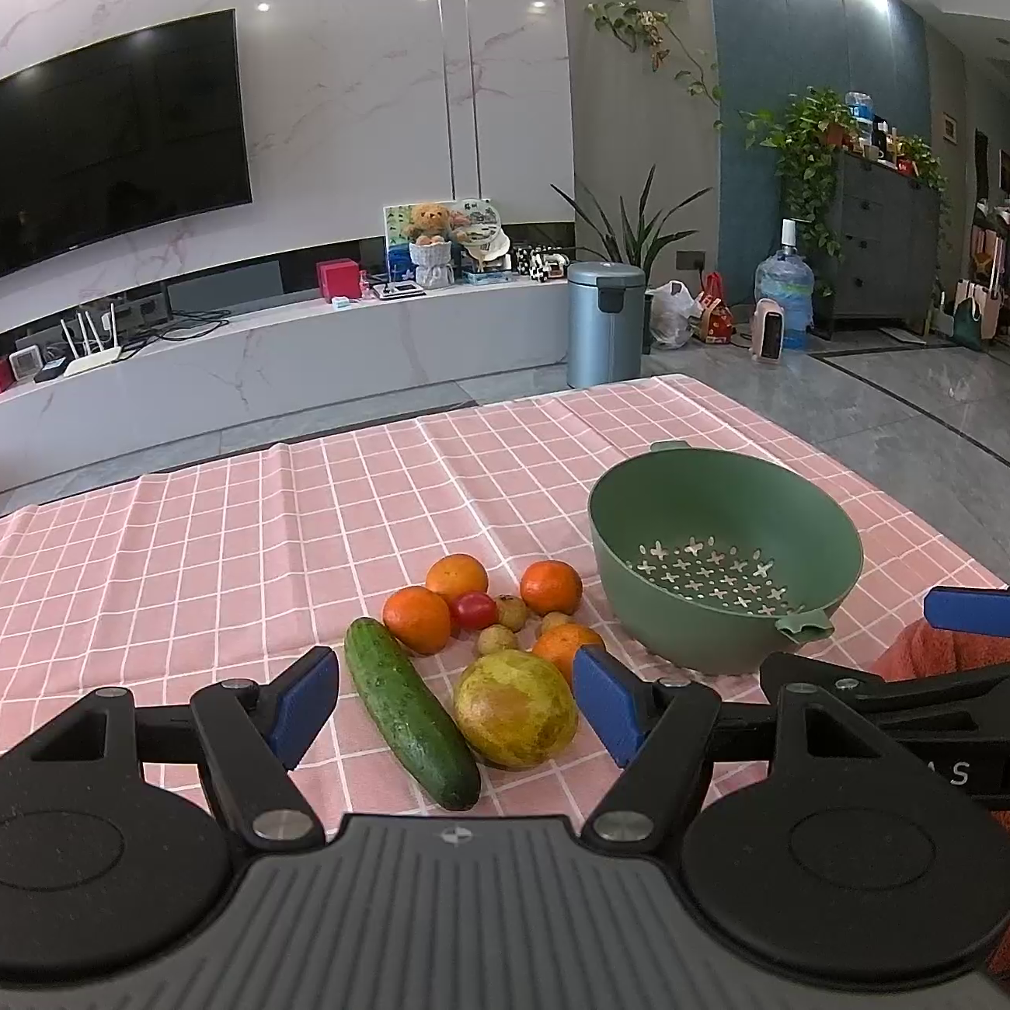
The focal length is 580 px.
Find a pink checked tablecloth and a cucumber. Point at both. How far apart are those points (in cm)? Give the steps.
Pink checked tablecloth: at (141, 559), depth ~ 49.5 cm
Cucumber: at (409, 711), depth ~ 30.2 cm
Offset in the image plane ~ 28.3 cm
Depth offset = 49.5 - 30.2 = 19.3 cm
Distance = sqrt(offset in the image plane**2 + depth offset**2) = sqrt(28.3**2 + 19.3**2) = 34.3 cm
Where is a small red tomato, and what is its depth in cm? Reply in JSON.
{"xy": [471, 610], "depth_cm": 37.4}
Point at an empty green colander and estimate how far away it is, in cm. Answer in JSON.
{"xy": [724, 559], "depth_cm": 44.1}
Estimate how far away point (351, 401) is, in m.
1.856
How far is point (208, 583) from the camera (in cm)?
46.0
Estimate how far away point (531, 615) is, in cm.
40.6
